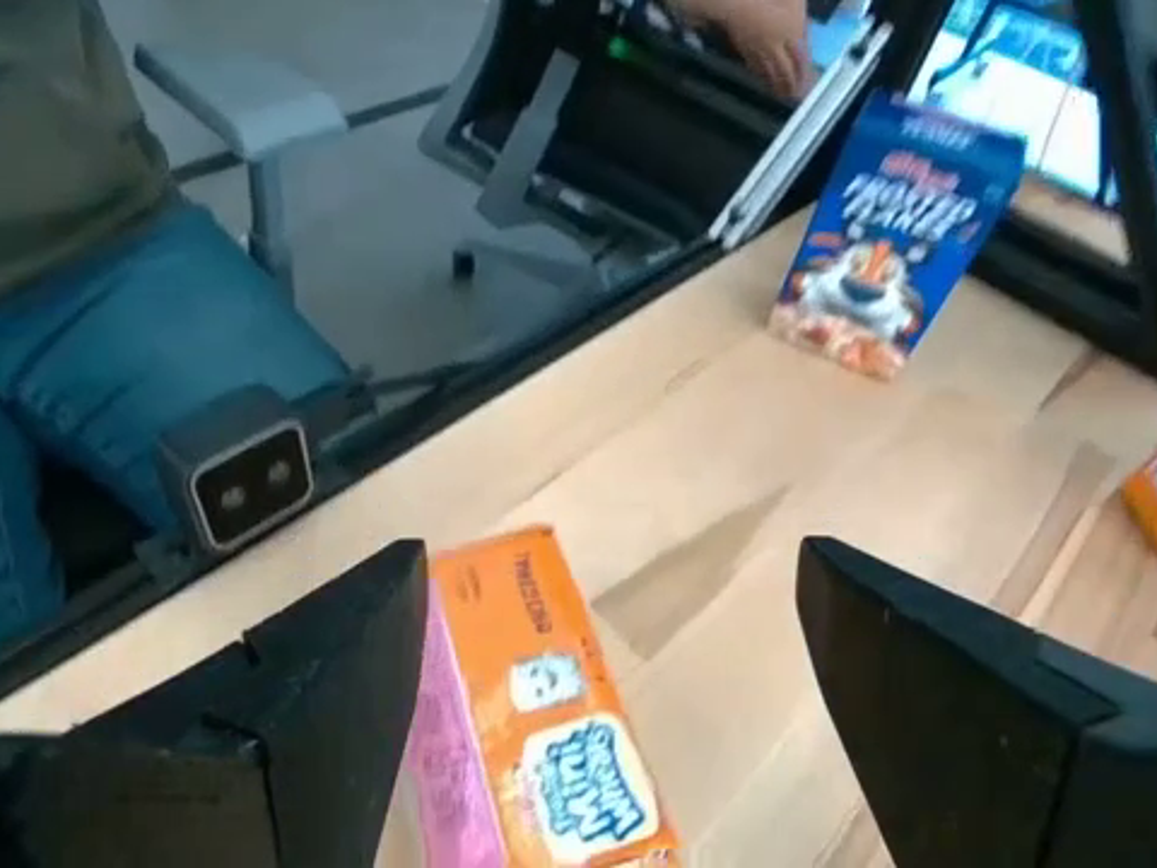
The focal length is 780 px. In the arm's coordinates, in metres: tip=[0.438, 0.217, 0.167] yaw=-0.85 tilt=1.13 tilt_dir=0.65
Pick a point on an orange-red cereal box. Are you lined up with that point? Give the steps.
Orange-red cereal box: at (536, 787)
Spot straight below the gripper: (563, 714)
Gap right in the picture ≈ -0.005 m
Gap up in the picture ≈ -0.013 m
Picture right, in the arm's axes = (cos(yaw), sin(yaw)) = (cos(-0.85), sin(-0.85)) = (0.660, -0.751)
Picture up, in the arm's axes = (-sin(yaw), cos(yaw)) = (0.751, 0.660)
Move = gap right · picture right + gap up · picture up = -0.005 · (0.660, -0.751) + (-0.013) · (0.751, 0.660) = (-0.013, -0.005) m
New position = tip + move = (0.438, 0.217) + (-0.013, -0.005) = (0.425, 0.212) m
Distance to move = √((-0.013)² + (-0.005)²) = 0.014 m
Lined up (within 0.02 m)? 0.014 < 0.02, so yes
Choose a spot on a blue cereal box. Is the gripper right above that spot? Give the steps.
Blue cereal box: at (926, 172)
Spot straight below the gripper: (563, 714)
Gap right in the picture ≈ 0.164 m
Gap up in the picture ≈ 0.254 m
Picture right, in the arm's axes = (cos(yaw), sin(yaw)) = (cos(-0.85), sin(-0.85)) = (0.660, -0.751)
Picture up, in the arm's axes = (-sin(yaw), cos(yaw)) = (0.751, 0.660)
Move = gap right · picture right + gap up · picture up = 0.164 · (0.660, -0.751) + 0.254 · (0.751, 0.660) = (0.299, 0.044) m
New position = tip + move = (0.438, 0.217) + (0.299, 0.044) = (0.737, 0.261) m
Distance to move = √(0.299² + 0.044²) = 0.302 m
Lined up (within 0.02 m)? 0.302 ≥ 0.02, so no
